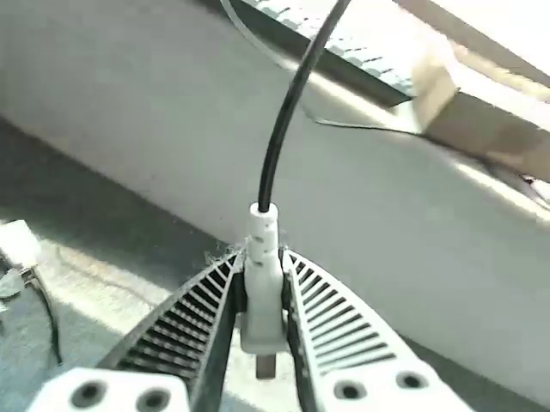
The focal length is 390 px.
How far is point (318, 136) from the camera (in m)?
0.411
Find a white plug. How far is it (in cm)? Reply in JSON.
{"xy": [262, 330], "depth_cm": 12.5}
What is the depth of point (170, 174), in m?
0.522
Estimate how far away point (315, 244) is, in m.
0.496
